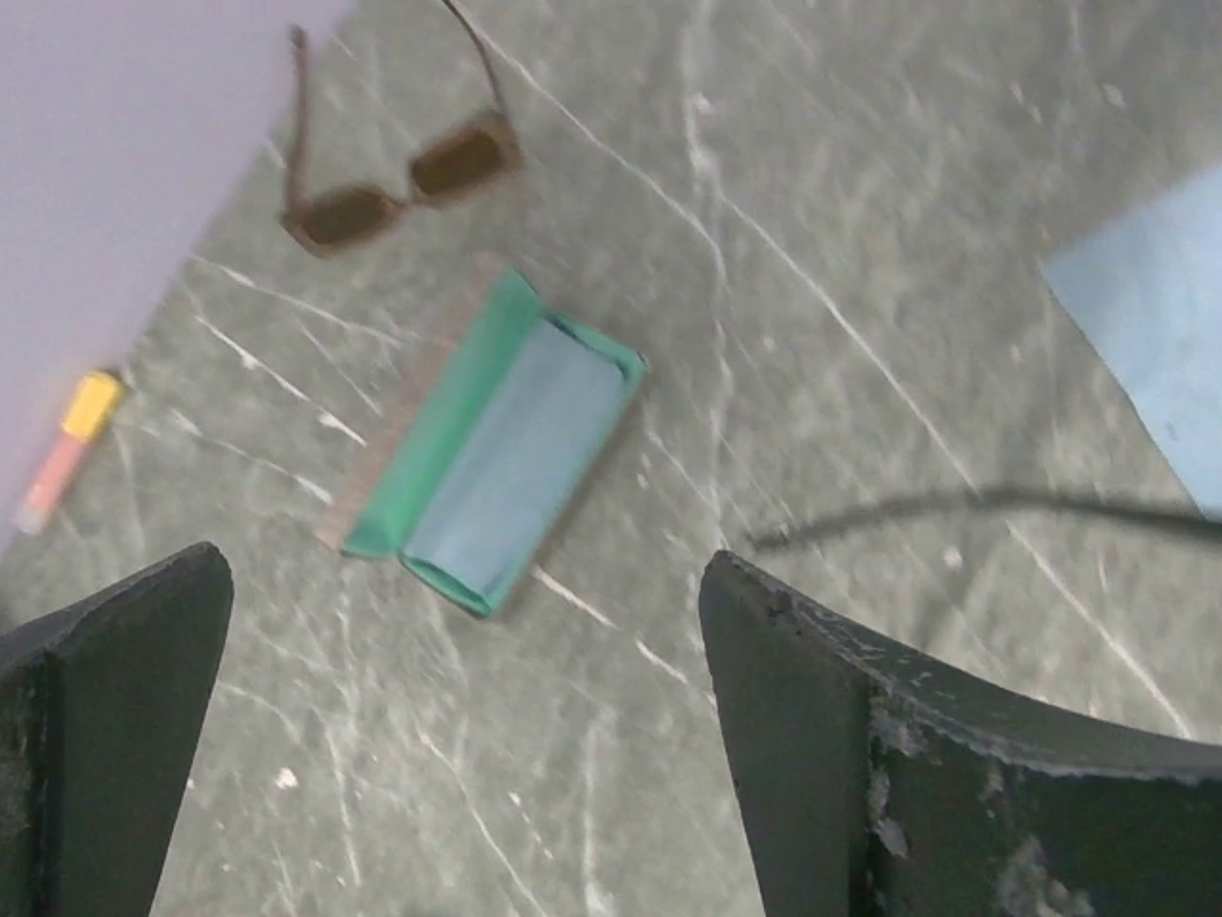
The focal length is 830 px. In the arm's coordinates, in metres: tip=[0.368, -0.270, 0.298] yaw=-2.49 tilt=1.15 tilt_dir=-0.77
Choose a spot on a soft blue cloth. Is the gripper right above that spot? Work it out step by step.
Soft blue cloth: pixel (1179, 287)
Spot straight below the gripper: (663, 627)
Error right in the picture: about 0.230 m
Error up in the picture: about 0.144 m
Picture right, in the arm's axes = (cos(yaw), sin(yaw)) = (cos(-2.49), sin(-2.49)) = (-0.795, -0.606)
Picture up, in the arm's axes = (-sin(yaw), cos(yaw)) = (0.606, -0.795)
Move = error right * picture right + error up * picture up = 0.230 * (-0.795, -0.606) + 0.144 * (0.606, -0.795) = (-0.096, -0.254) m
Goal = tip + move = (0.368, -0.270) + (-0.096, -0.254) = (0.272, -0.524) m
Distance to move = sqrt((-0.096)^2 + (-0.254)^2) = 0.272 m
Lined up (within 0.02 m)? 0.272 >= 0.02, so no
